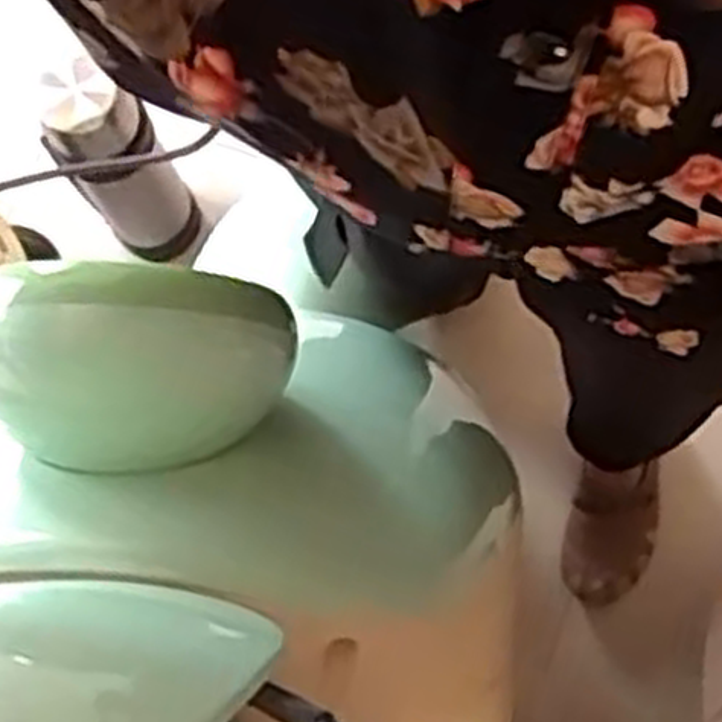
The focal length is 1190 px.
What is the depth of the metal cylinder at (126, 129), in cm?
130.8
